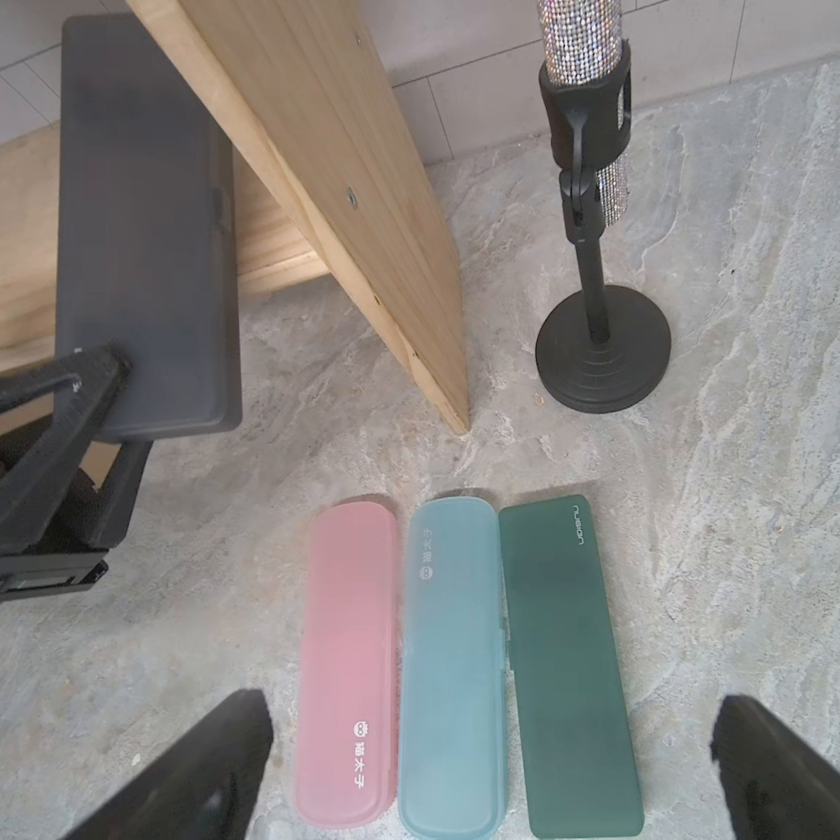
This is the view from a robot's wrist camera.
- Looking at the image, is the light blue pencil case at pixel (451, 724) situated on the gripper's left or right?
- left
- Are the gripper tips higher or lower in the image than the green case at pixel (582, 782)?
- higher
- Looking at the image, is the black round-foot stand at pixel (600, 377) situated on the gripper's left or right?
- right
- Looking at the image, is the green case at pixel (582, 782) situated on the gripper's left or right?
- right
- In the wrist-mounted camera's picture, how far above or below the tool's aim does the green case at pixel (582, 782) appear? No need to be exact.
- down: 22 cm
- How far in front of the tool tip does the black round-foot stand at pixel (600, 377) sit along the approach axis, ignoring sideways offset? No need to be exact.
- approx. 31 cm
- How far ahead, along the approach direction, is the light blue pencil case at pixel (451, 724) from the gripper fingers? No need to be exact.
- approx. 15 cm
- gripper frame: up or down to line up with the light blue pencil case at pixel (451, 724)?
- down
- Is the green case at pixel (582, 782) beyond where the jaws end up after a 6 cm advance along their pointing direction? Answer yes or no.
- yes
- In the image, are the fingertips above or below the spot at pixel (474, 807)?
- above
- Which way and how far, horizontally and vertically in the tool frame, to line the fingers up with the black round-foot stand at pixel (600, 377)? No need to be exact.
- right: 9 cm, then down: 4 cm
